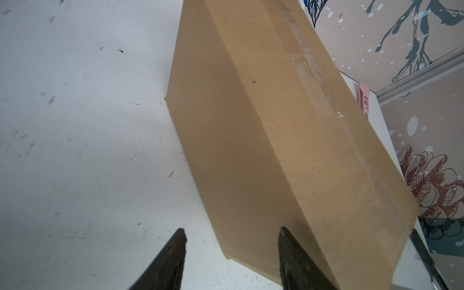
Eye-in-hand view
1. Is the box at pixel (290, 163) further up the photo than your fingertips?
yes
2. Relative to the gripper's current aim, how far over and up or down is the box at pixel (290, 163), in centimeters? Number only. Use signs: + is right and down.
3.6, -3.4
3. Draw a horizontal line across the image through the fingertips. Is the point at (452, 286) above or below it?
below
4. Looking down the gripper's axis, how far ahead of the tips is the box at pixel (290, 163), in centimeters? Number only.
1.9
